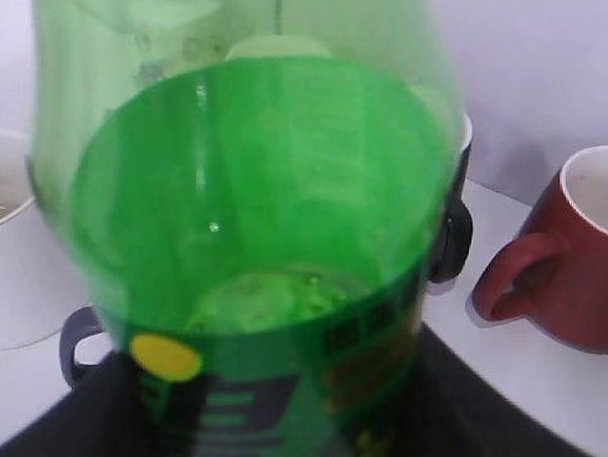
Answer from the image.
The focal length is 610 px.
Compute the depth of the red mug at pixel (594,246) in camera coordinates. 9.8 inches
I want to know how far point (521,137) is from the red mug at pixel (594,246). 4.2 inches
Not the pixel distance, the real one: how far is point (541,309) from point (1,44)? 15.8 inches
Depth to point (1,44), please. 17.3 inches
